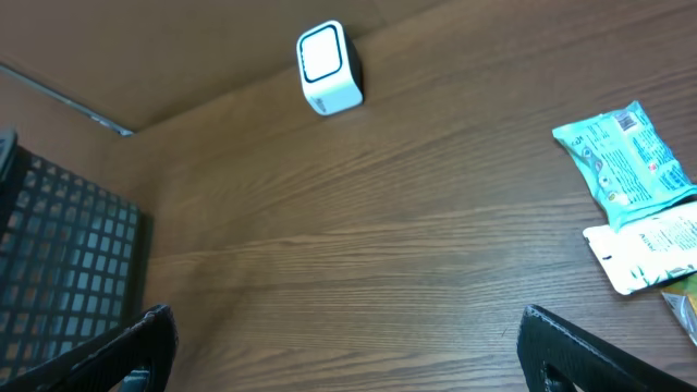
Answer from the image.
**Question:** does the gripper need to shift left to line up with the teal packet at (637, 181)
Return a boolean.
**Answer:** False

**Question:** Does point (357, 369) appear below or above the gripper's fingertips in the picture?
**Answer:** In the picture, point (357, 369) is below the gripper's fingertips.

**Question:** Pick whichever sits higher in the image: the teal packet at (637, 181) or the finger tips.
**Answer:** The teal packet at (637, 181) is higher in the image.

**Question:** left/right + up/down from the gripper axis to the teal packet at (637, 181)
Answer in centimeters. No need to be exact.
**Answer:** The alignment correction needed for the teal packet at (637, 181) in the gripper's own frame is 28 cm to the right and 6 cm down.

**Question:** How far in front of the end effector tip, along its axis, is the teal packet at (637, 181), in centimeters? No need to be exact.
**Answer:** The approach-axis offset between the TCP and the teal packet at (637, 181) is 24 cm.

